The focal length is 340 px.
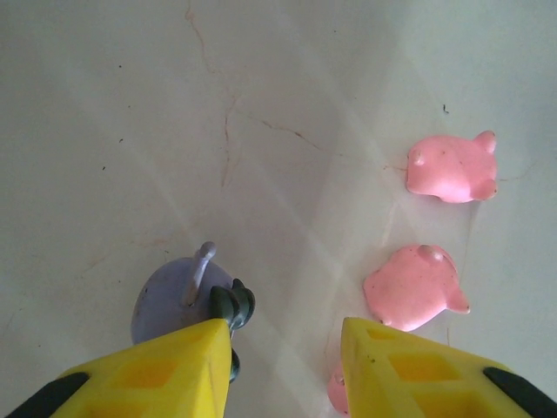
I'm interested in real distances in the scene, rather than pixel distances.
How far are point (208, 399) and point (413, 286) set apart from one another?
3.98 inches

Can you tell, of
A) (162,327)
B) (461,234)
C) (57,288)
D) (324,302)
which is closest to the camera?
(162,327)

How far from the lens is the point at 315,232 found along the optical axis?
16.2 centimetres

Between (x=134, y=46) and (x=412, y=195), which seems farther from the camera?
(x=412, y=195)

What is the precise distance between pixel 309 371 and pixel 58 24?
188mm

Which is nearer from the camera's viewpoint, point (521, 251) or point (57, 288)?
point (57, 288)

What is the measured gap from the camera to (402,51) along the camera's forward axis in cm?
18.4

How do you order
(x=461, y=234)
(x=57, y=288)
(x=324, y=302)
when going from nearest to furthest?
(x=57, y=288) < (x=324, y=302) < (x=461, y=234)

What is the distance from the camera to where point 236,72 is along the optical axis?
162mm

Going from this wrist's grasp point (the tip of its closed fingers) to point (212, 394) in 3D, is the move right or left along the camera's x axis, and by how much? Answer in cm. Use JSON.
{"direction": "left", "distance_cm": 1.7}

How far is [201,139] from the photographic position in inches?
6.11

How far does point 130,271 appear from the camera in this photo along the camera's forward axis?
5.61 inches

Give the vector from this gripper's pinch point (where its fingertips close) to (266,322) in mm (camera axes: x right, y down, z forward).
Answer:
(-7, 16, 59)

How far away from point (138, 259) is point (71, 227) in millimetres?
30

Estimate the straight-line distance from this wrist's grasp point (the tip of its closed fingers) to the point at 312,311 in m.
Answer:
0.066

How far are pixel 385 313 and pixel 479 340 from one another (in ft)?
0.230

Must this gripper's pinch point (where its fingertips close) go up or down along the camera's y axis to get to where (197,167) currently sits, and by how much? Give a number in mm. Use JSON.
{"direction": "up", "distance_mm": 53}

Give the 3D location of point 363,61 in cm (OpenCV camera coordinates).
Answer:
(4.4, -7.7, 17.8)

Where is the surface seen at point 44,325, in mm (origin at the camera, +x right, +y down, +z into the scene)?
(-92, 46, 133)

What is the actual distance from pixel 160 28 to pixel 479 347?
0.221 m

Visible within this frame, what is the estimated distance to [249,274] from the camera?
0.501 feet

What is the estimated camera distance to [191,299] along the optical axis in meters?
0.097

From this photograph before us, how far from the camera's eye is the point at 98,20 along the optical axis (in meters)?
0.151

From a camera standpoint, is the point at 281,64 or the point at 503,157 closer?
the point at 281,64

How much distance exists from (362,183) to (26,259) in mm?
150

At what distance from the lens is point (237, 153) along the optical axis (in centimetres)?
15.8

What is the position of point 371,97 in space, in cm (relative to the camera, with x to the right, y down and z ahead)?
(4.8, -5.7, 17.7)
